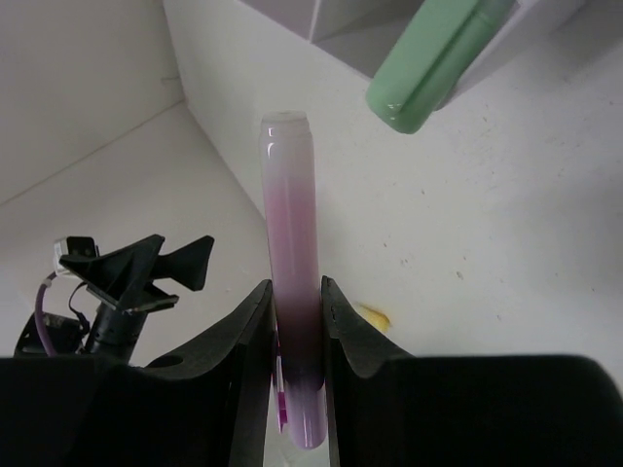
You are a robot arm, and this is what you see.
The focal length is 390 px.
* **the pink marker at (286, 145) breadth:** 1.4 centimetres.
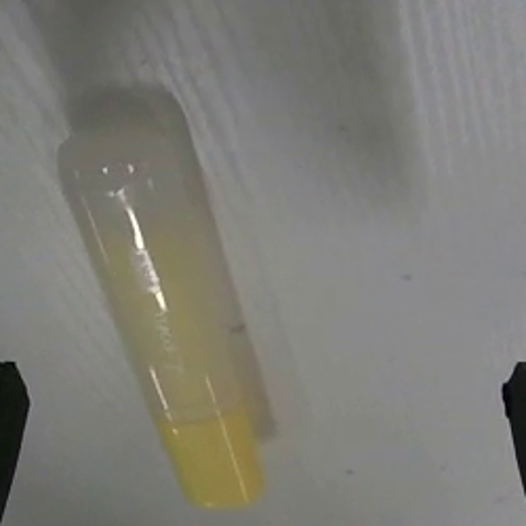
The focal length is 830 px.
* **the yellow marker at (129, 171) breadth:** 2.8 centimetres.
